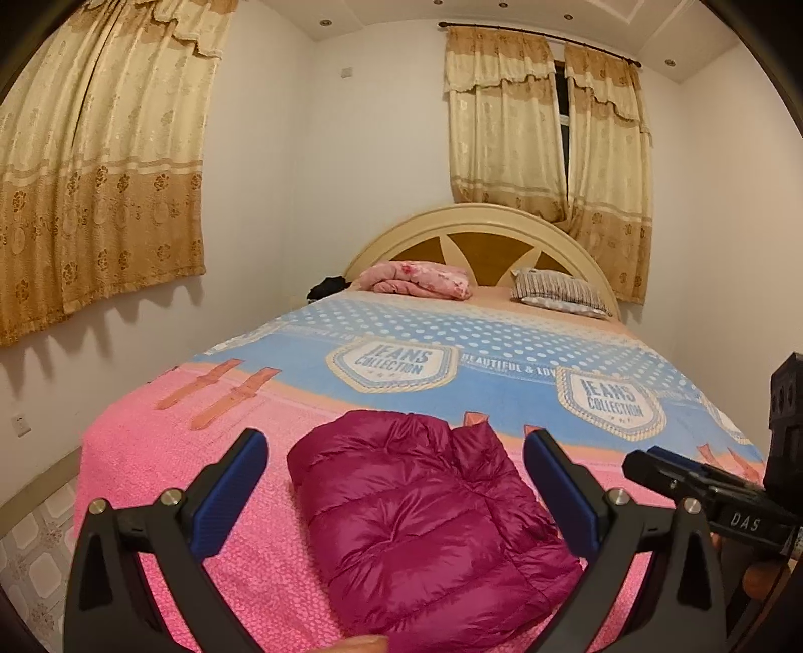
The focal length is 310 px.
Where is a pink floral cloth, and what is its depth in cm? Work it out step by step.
Pixel: (425, 280)
Opposite edges: (362, 272), (470, 284)
Size in the image = √((470 - 362)² + (284 - 272)²) = 109 px
Real size ≈ 54.5 cm
Depth = focal length · real size / size in the image = 310 · 54.5 / 109 = 155.0 cm
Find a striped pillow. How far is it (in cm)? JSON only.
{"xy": [531, 282], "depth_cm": 155.1}
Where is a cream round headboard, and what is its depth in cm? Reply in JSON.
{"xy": [483, 239], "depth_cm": 179.1}
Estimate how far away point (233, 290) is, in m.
1.696
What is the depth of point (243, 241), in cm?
169.1
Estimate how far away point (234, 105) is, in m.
1.233
